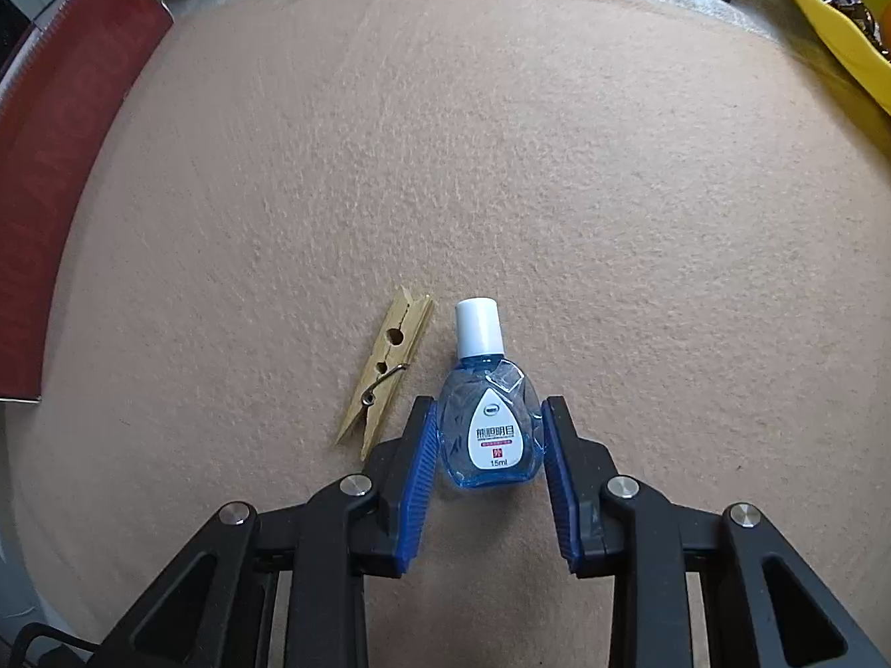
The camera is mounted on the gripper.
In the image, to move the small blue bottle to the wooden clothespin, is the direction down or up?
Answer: Up
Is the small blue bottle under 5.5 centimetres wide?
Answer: Yes
